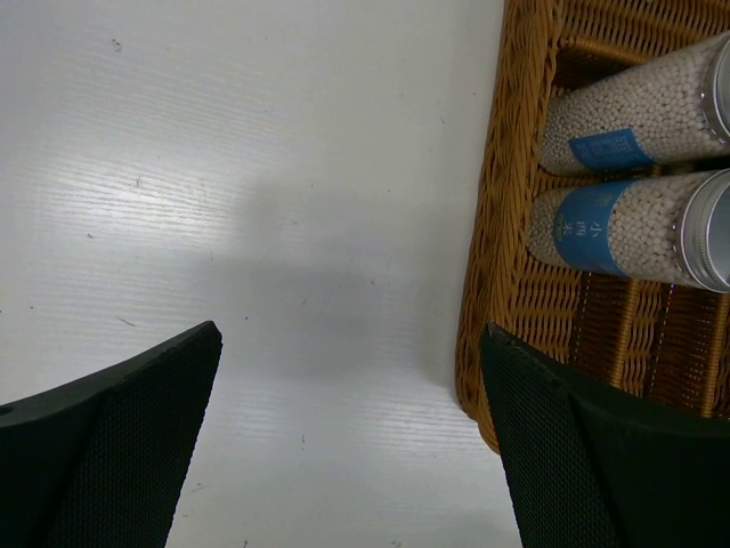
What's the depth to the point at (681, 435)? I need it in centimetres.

It's 5.4 cm away.

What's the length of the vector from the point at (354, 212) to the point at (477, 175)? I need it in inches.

Looks like 3.8 in.

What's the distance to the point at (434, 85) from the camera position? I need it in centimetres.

Depth: 31.5 cm.

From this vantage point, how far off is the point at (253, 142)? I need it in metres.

Its depth is about 0.290 m.

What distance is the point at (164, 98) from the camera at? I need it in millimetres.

274 mm, roughly.

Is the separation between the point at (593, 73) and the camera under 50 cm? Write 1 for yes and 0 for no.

1

